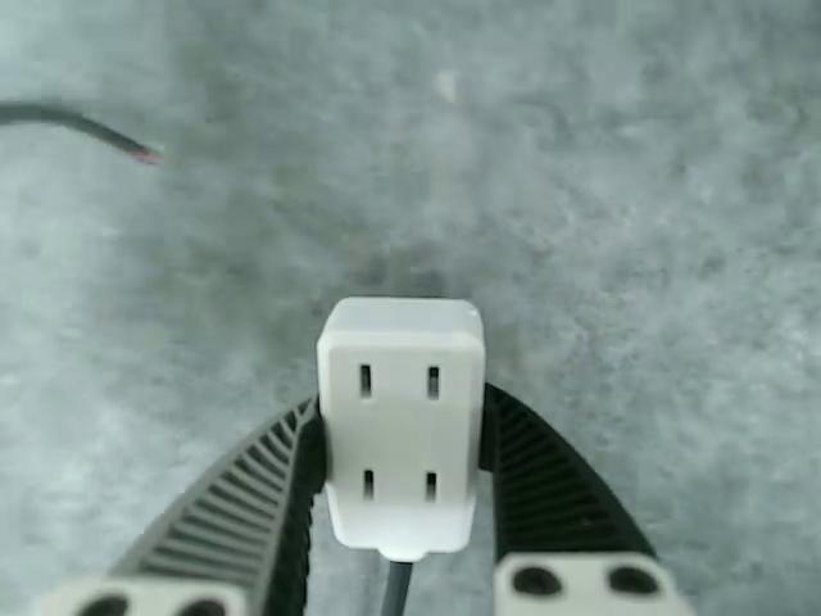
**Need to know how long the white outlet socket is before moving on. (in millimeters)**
Roughly 56 millimeters.

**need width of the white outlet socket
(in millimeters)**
Roughly 30 millimeters.

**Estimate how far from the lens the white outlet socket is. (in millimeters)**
Roughly 106 millimeters.

